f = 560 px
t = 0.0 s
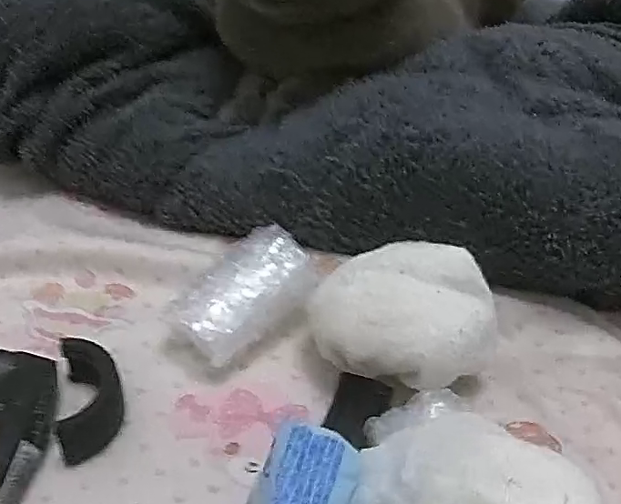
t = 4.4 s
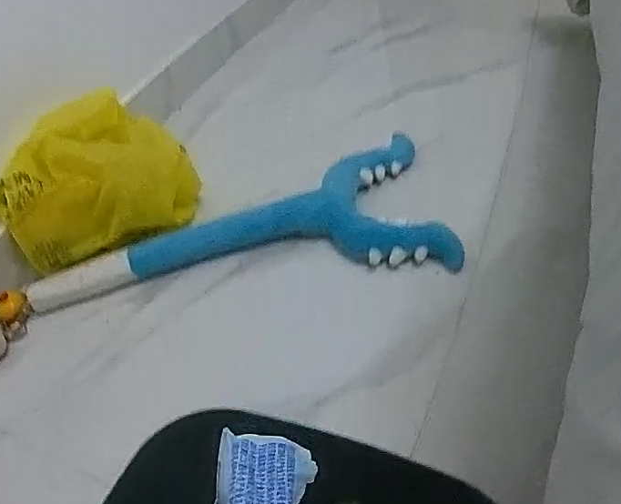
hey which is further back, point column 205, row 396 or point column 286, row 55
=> Point column 286, row 55
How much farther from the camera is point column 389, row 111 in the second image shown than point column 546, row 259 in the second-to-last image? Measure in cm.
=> 78 cm
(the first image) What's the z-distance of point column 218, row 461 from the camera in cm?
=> 18 cm
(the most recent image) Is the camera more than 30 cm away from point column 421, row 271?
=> Yes
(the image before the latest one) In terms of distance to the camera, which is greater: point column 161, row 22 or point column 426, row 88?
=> Point column 161, row 22
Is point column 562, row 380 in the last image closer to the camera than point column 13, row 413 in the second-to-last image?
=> No
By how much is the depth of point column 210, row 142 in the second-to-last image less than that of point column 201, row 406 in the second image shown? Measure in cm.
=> 35 cm
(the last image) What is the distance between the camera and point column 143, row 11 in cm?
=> 107 cm
